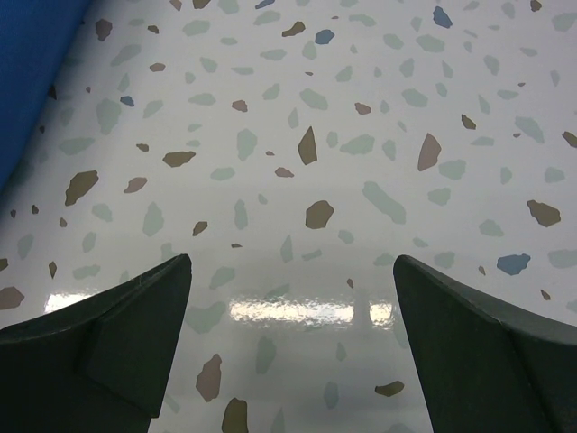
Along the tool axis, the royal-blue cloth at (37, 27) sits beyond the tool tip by twelve centimetres.
